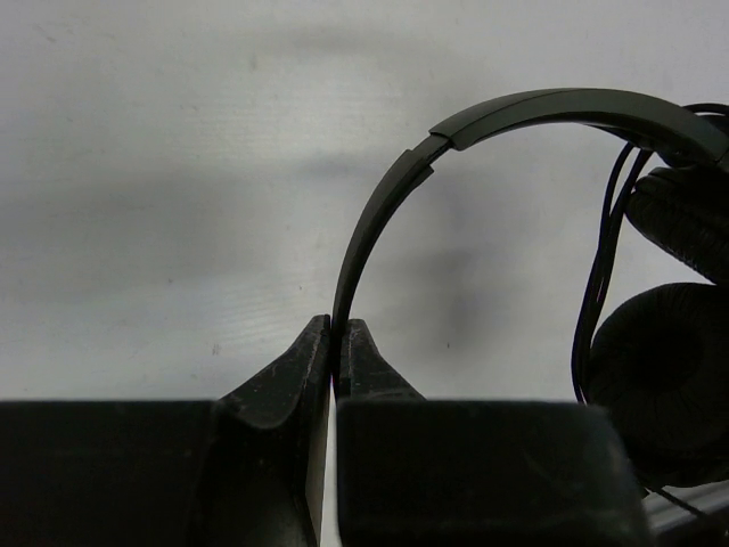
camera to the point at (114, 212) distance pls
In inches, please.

8.6 in, roughly.

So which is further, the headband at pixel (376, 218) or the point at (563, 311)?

The point at (563, 311), it's more distant.

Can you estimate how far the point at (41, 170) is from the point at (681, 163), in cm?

Around 25.6 cm, point to point.

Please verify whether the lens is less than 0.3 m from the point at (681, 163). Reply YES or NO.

YES

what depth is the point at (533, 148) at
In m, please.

Approximately 0.285 m.

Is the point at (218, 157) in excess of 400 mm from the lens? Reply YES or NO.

NO

